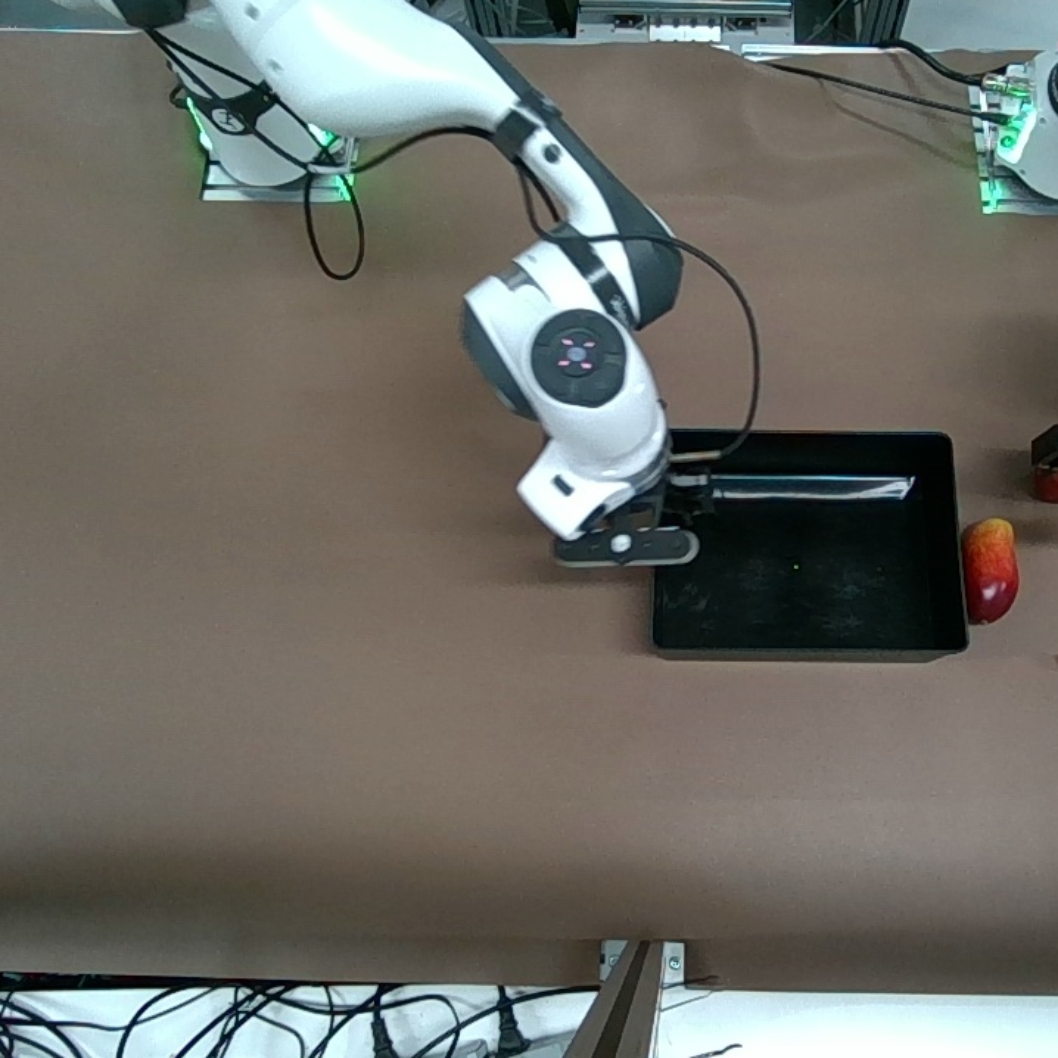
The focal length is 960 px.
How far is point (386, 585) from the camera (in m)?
1.091
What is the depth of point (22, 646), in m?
1.066
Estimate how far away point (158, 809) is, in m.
1.005
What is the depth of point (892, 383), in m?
1.171
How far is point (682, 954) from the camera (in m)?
0.957
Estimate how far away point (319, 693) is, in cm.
104.8
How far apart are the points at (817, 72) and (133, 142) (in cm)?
92.3
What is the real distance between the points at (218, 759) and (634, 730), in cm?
44.5
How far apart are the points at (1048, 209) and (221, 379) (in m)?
1.071
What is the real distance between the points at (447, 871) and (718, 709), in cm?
32.7
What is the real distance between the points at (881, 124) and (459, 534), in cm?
78.4
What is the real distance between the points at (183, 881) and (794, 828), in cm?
63.4
